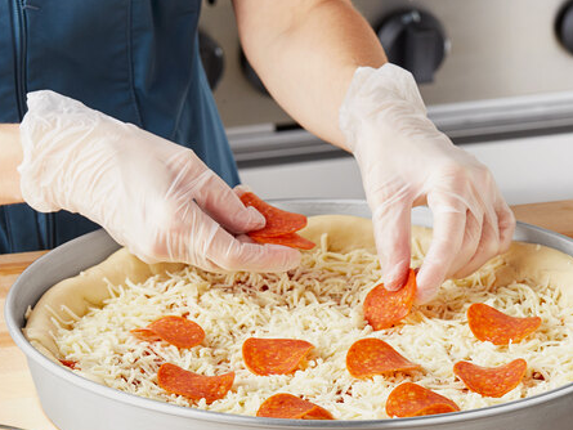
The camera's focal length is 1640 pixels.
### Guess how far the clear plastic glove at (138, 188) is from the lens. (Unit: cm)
105.2 cm.

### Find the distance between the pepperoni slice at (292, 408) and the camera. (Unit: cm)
94.5 cm.

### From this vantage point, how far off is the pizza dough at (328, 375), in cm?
100.3 cm.

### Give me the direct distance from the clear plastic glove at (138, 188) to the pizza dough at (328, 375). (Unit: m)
0.177 m.

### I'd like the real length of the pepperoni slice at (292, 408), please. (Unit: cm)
4.2 cm.

